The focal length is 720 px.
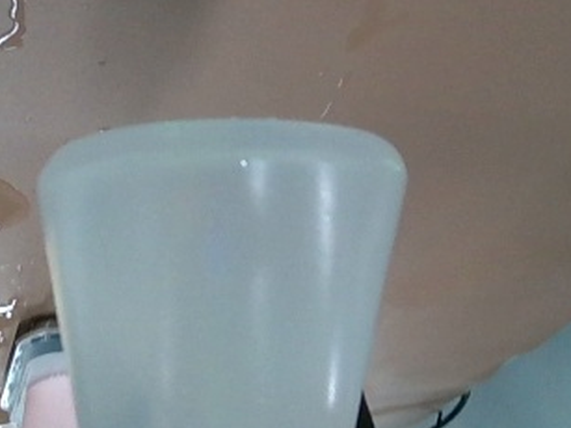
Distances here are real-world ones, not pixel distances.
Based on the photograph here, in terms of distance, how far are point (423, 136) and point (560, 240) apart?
31.6 centimetres

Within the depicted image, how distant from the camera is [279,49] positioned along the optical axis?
0.415m

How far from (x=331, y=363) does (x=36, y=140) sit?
1.137 feet

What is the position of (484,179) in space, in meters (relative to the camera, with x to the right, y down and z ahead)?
(0.169, -0.030, 0.609)

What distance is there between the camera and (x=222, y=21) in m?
0.385

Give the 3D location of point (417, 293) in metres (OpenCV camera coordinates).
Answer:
(0.141, 0.083, 0.777)

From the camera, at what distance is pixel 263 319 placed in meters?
0.115

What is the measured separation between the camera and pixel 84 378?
12.4 centimetres

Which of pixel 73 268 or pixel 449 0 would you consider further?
pixel 449 0

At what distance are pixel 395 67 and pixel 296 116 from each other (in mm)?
71

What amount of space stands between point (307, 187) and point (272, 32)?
0.305 metres

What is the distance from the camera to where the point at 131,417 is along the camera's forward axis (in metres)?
0.118

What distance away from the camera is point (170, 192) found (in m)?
0.112

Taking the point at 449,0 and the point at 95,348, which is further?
the point at 449,0

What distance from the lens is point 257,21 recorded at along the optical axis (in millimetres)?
392

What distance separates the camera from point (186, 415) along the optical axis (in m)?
0.116

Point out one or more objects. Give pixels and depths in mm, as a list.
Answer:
- translucent bottle (224,330): 114 mm
- cup (39,415): 597 mm
